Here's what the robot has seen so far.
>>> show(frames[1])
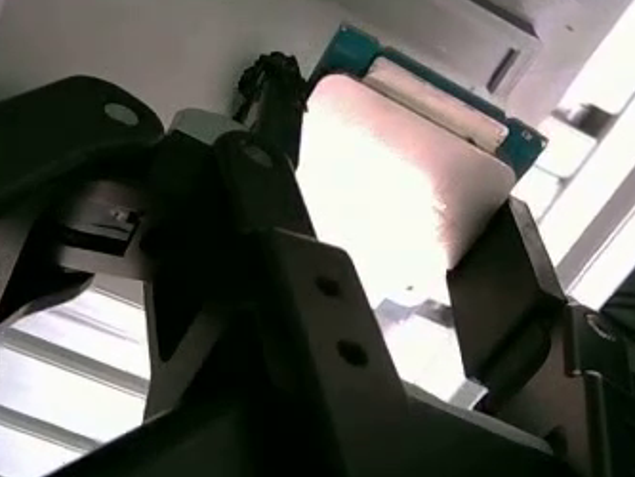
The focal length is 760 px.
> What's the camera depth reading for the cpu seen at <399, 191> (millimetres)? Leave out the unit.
146
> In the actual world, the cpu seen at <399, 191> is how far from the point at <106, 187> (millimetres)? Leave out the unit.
62
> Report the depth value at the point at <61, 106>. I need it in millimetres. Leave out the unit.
104
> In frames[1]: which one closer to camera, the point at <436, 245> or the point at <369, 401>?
point at <369, 401>
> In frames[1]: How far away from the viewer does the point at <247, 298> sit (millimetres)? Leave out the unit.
90
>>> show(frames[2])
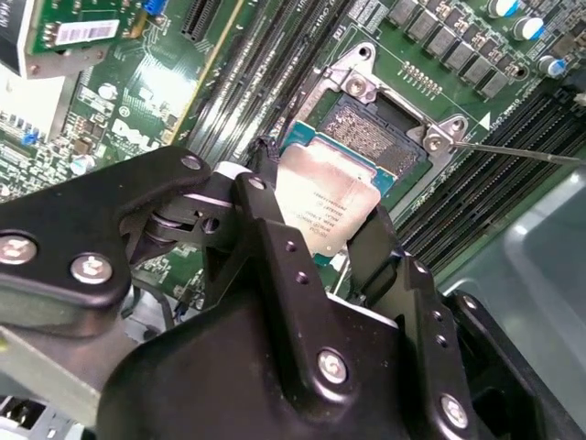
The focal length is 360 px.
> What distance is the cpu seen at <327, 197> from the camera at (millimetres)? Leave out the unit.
147
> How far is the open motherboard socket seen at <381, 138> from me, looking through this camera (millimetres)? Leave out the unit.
176
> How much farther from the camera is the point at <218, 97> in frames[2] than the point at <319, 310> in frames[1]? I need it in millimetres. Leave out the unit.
86
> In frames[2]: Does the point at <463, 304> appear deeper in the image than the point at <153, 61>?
No.
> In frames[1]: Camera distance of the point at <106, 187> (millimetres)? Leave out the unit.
104
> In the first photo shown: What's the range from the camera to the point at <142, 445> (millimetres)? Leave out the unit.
71
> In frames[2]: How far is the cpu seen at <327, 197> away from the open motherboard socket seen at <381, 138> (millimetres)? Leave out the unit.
51
